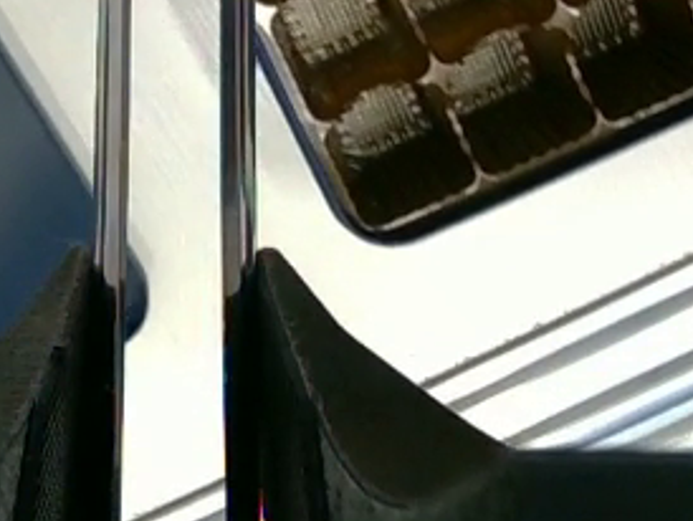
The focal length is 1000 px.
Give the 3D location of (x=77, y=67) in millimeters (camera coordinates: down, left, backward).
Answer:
(-70, 98, -349)

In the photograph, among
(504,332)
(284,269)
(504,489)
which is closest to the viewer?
(504,489)

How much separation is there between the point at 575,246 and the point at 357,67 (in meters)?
0.132

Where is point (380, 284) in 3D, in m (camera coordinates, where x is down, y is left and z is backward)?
(0.009, -0.013, -0.413)

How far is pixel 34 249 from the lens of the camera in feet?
1.242

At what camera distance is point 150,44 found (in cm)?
35.0

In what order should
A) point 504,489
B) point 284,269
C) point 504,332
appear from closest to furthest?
point 504,489, point 284,269, point 504,332

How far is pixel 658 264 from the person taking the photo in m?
0.432

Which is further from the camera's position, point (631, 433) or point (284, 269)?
point (631, 433)

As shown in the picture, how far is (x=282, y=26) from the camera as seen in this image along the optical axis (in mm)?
326

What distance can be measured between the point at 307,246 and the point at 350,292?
0.027 metres

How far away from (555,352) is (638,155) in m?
0.092

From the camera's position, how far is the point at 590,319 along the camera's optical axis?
17.29 inches

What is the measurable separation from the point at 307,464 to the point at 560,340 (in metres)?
0.371

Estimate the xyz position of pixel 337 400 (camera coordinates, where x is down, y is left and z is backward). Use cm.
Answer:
(1.2, 0.1, -9.1)

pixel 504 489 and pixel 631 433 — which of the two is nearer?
pixel 504 489

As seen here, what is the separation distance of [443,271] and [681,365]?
0.118 meters

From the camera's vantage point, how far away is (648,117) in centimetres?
33.8

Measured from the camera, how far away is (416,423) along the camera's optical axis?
8.6 cm

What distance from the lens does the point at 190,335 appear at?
16.13 inches

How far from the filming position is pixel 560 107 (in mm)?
352

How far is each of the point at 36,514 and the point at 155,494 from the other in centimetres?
37.7
